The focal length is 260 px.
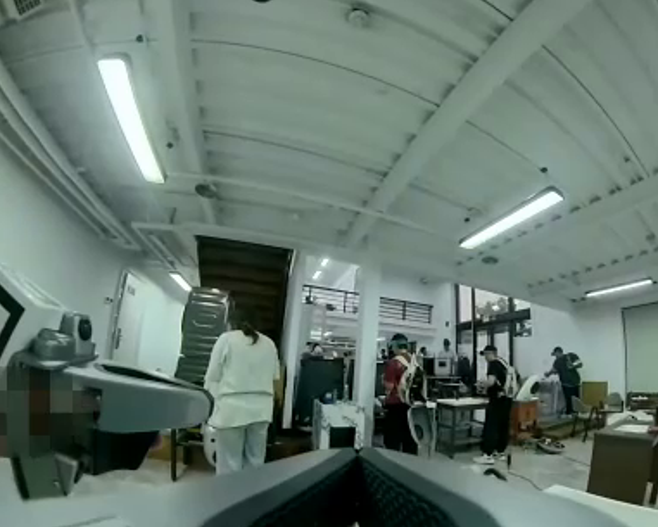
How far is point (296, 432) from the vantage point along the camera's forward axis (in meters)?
2.67

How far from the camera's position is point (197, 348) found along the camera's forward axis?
9.072ft

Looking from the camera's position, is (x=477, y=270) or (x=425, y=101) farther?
(x=477, y=270)

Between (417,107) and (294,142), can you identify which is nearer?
(417,107)

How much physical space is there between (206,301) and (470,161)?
10.103 feet

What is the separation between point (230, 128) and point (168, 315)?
4586 millimetres

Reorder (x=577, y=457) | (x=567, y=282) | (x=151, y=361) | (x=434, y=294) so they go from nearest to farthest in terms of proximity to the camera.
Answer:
1. (x=577, y=457)
2. (x=567, y=282)
3. (x=151, y=361)
4. (x=434, y=294)

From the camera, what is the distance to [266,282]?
397.8 cm

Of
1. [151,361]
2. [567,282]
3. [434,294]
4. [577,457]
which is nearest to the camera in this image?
[577,457]

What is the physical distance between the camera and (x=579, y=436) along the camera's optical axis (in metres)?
2.65

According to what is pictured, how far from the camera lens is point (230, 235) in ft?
10.18

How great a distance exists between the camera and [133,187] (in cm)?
256.5

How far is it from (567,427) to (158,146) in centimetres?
709.4

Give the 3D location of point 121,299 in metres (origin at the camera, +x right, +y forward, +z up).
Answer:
(-3.234, 3.527, -0.421)

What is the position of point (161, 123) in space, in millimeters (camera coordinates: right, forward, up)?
(-1305, 1832, 1132)

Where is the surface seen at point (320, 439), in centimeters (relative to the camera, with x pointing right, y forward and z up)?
(-12.0, 214.8, -168.7)

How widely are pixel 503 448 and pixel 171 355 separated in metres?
6.14

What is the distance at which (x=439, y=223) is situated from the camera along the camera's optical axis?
2.88 meters

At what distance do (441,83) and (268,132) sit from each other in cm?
126.2

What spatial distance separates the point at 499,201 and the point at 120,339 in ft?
17.57

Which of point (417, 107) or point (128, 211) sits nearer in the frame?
point (417, 107)

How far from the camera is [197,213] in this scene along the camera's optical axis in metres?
3.06

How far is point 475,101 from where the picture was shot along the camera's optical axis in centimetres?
127.9
